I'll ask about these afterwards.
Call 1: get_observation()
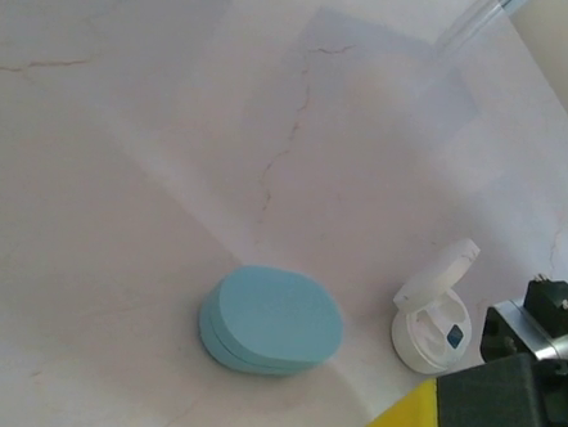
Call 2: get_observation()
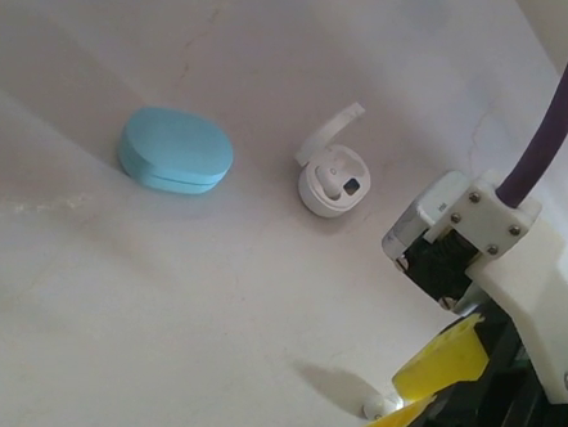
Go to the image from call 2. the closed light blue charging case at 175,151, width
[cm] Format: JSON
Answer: {"estimate_cm": 5.8}
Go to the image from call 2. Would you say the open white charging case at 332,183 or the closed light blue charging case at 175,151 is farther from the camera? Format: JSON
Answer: {"estimate": "open white charging case"}
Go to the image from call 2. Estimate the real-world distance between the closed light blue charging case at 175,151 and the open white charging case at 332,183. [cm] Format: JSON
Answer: {"estimate_cm": 10.4}
